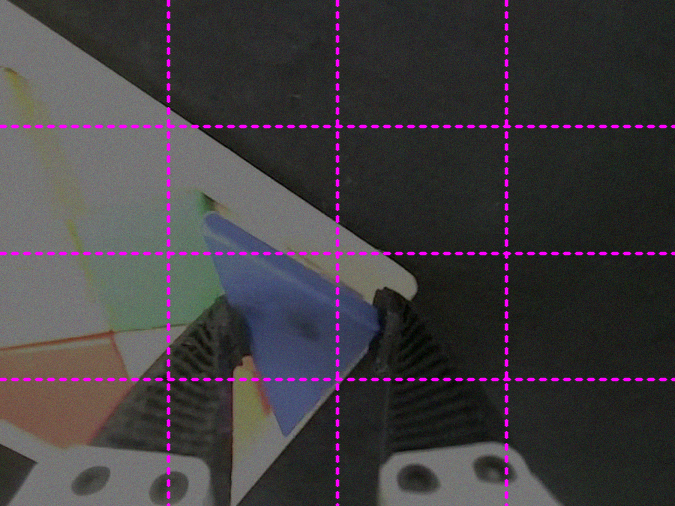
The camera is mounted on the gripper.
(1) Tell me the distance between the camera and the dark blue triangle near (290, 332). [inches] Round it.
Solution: 5 in.
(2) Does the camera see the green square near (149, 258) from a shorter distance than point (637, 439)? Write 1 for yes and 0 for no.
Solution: 1
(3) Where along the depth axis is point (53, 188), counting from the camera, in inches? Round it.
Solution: 5 in.
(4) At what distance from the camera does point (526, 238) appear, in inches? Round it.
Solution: 5 in.
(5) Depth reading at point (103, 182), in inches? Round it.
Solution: 5 in.
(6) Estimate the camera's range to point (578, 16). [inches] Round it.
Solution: 4 in.
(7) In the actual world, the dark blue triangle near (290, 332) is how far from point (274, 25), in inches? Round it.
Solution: 3 in.
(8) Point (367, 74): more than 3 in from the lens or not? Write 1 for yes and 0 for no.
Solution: 1
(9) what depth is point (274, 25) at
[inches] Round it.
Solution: 4 in.
